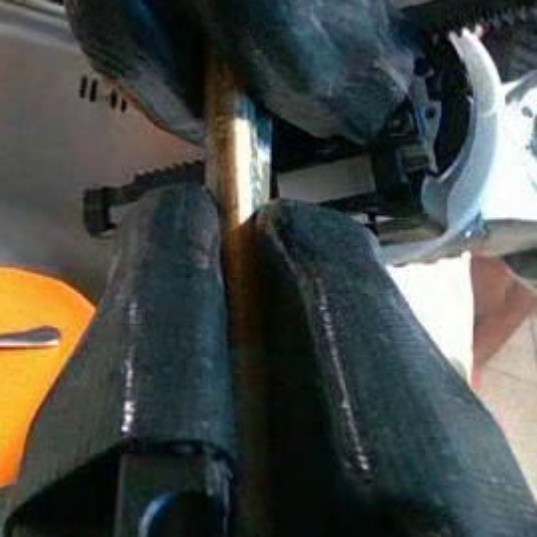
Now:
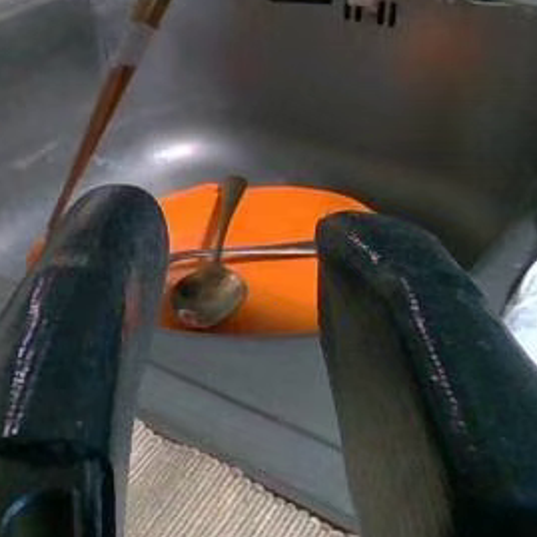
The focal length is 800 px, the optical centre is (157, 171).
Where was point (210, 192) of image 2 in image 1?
out of view
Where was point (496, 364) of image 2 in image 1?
on the gripper
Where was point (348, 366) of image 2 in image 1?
on the gripper
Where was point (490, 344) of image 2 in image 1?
on the gripper
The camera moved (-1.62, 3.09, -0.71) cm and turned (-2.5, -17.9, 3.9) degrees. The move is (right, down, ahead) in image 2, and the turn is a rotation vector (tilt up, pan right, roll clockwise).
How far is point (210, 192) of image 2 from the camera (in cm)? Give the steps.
In image 1: out of view, so can't triangulate
Depth ≈ 56.9 cm
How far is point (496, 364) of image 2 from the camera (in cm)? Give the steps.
In image 1: it moves with the camera, so can't triangulate
Depth ≈ 6.6 cm
